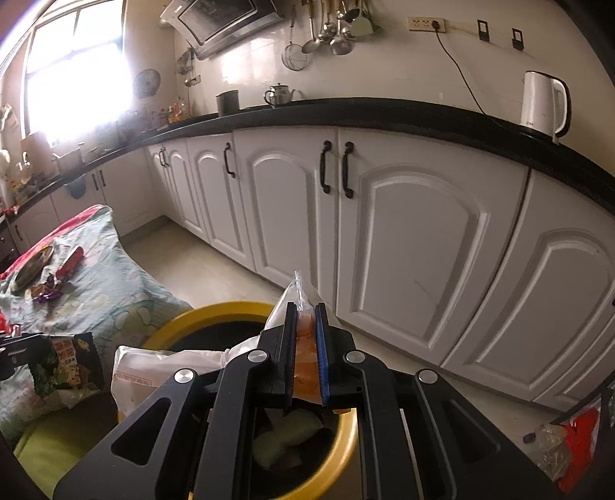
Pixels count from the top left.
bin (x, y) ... (215, 312)
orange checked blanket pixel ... No orange checked blanket in view
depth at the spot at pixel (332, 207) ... 56.9 cm
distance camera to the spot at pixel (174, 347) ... 26.3 cm
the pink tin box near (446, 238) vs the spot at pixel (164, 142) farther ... Not found
